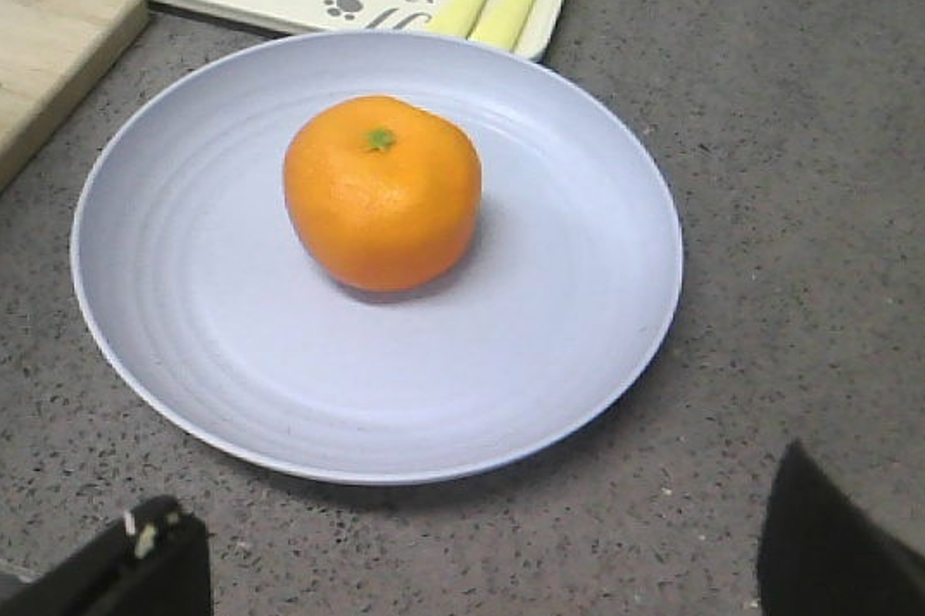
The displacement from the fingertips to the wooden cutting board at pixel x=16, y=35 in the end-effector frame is 20.8 cm left, 5.5 cm up and 31.1 cm forward.
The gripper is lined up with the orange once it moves 3.2 cm left and 1.4 cm up.
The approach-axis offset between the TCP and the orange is 19.5 cm.
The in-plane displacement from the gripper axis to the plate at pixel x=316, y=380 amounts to 5.7 cm left and 5.8 cm down.
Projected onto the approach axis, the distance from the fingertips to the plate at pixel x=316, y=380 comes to 18.1 cm.
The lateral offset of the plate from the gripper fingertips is 5.7 cm left.
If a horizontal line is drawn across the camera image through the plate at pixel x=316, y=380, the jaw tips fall below it.
